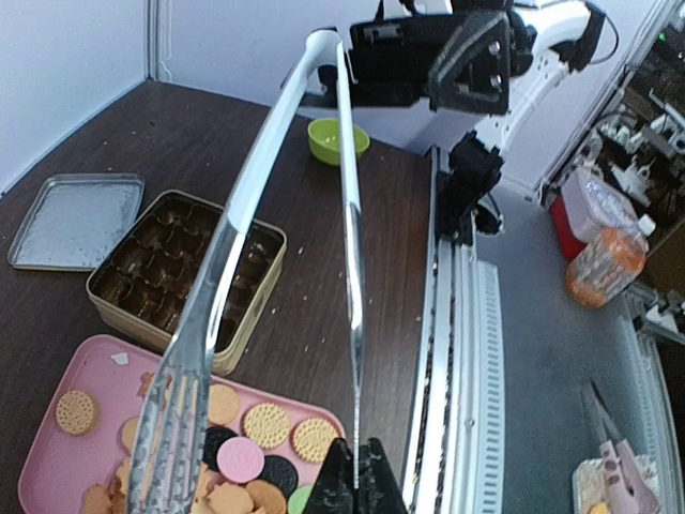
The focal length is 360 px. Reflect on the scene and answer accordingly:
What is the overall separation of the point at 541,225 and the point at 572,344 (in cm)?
29.5

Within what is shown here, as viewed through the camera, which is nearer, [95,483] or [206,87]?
[95,483]

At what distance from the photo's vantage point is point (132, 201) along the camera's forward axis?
46.2 centimetres

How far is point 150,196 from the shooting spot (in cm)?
48.2

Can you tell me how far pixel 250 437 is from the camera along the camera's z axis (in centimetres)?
31.5

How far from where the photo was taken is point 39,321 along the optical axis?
12.51 inches

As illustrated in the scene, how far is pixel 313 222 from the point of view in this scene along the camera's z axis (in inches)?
20.98

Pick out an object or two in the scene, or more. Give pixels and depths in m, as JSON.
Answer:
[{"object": "cookies", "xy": [254, 435], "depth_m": 0.318}]

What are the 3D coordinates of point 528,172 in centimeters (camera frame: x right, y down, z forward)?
(42.1, -22.5, 77.3)

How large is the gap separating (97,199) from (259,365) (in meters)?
0.357

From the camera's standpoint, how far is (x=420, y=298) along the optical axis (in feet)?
1.633

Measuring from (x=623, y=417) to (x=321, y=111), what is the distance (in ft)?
2.717

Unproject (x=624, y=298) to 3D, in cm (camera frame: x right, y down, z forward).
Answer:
(60.8, 6.9, 64.6)

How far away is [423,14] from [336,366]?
1.160ft

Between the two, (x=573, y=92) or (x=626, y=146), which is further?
(x=626, y=146)

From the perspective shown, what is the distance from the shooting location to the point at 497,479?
35.3 cm

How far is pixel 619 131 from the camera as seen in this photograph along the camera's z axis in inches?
37.80

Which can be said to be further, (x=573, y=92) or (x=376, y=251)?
(x=573, y=92)
